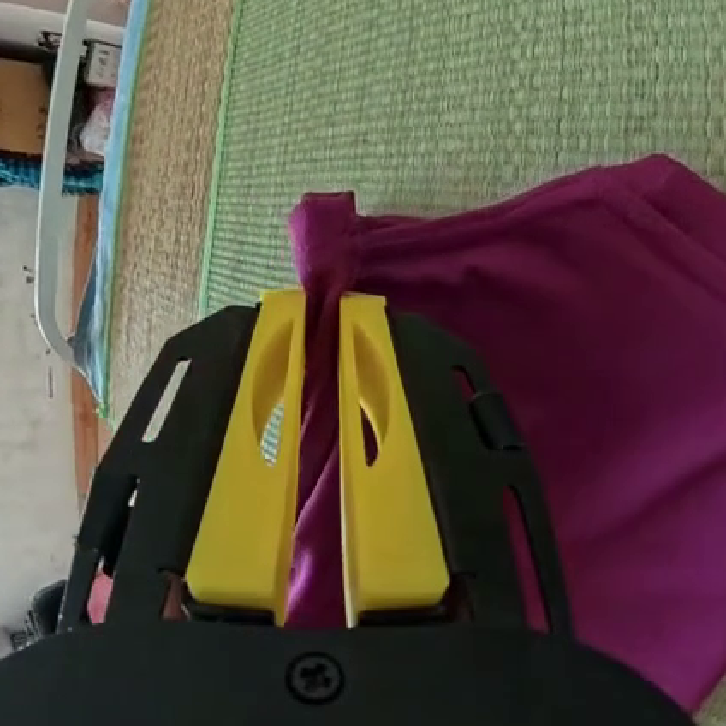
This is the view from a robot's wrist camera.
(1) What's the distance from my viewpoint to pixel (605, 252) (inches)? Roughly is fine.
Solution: 7 in.
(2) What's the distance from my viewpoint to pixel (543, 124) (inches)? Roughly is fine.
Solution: 8 in.
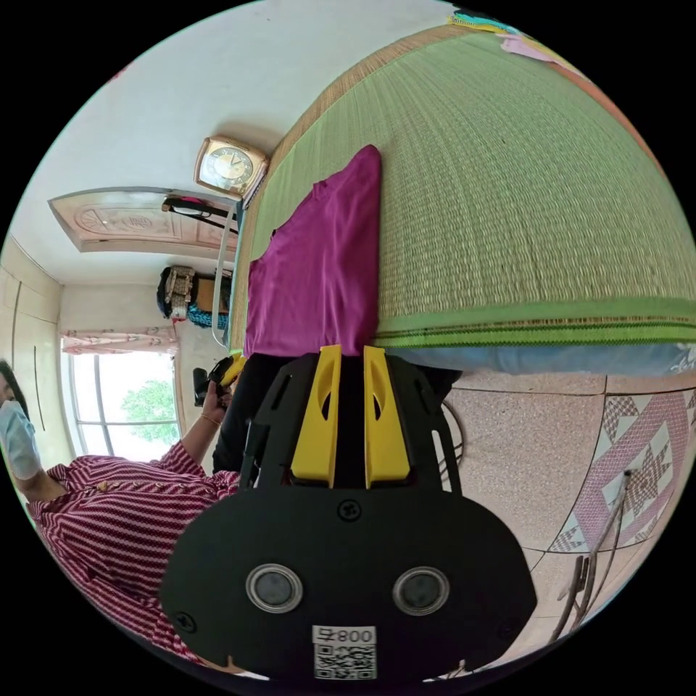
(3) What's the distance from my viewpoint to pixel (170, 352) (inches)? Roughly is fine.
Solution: 89 in.
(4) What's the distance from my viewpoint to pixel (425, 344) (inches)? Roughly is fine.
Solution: 7 in.
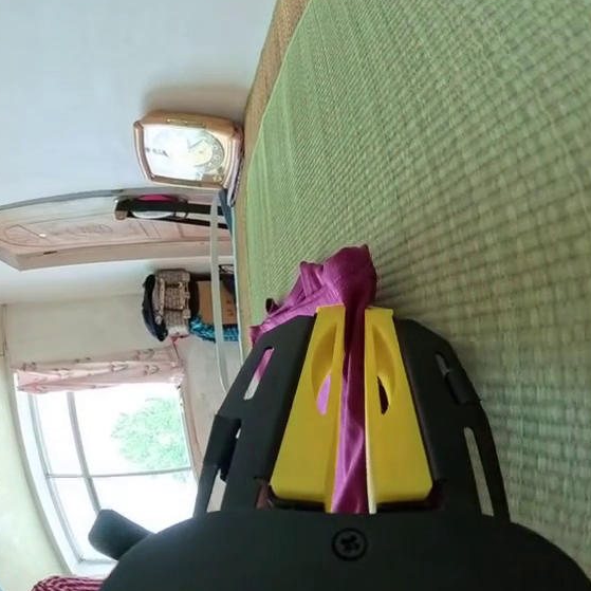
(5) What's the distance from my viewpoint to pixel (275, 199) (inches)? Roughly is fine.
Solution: 22 in.
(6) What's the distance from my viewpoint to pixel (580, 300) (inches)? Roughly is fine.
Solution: 3 in.
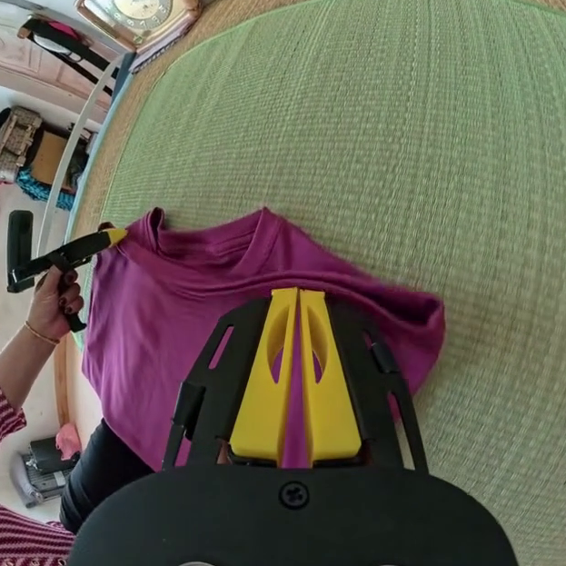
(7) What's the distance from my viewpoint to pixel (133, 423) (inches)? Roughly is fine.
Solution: 12 in.
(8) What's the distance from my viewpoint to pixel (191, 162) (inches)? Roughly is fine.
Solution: 14 in.
